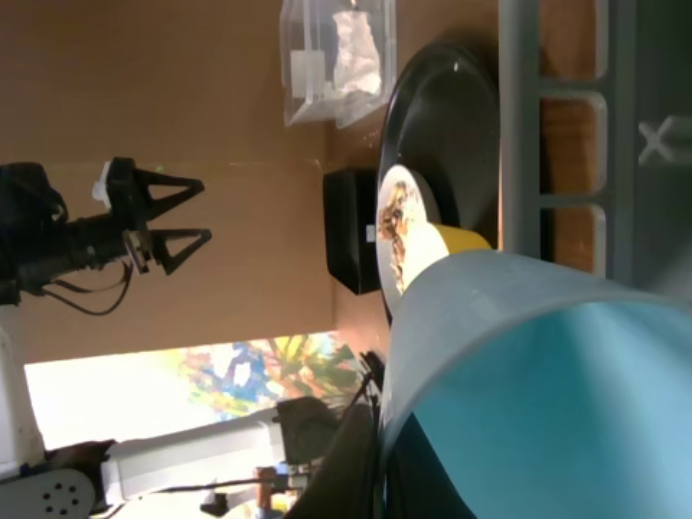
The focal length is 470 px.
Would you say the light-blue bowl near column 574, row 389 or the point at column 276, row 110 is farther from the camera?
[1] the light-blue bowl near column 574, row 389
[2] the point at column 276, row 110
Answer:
[2]
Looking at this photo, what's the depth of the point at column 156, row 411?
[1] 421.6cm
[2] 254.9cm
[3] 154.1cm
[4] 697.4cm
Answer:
[2]
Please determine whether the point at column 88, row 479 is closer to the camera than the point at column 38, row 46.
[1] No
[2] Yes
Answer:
[2]
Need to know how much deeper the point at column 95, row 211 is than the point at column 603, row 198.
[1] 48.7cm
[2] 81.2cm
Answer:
[2]
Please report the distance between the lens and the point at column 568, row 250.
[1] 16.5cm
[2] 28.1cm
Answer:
[2]
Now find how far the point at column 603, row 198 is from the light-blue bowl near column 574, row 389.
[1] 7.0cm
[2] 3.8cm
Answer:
[1]
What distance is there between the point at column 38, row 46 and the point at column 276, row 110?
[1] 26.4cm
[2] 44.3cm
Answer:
[2]
